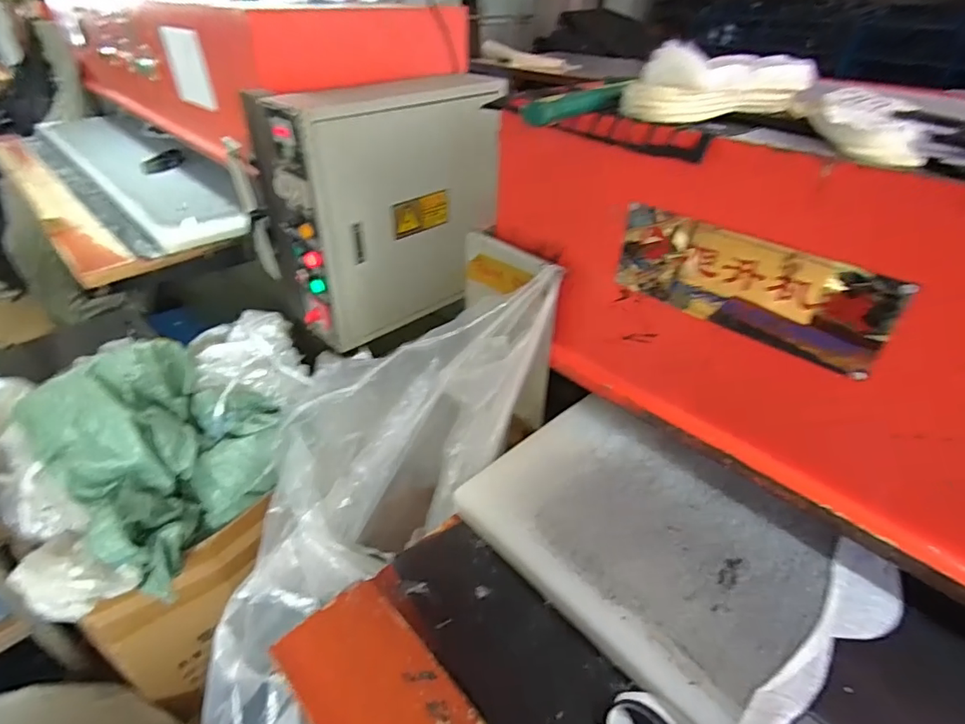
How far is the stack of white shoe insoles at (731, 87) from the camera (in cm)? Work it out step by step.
Endpoints: (642, 66), (809, 88)
Physical size ≈ 18.9 cm
Size in the image = √((809 − 642)² + (88 − 66)²) = 168 px
Focal length ≈ 510 px
Depth = focal length × physical size ÷ size in the image = 510 × 18.9 ÷ 168 = 57.4 cm
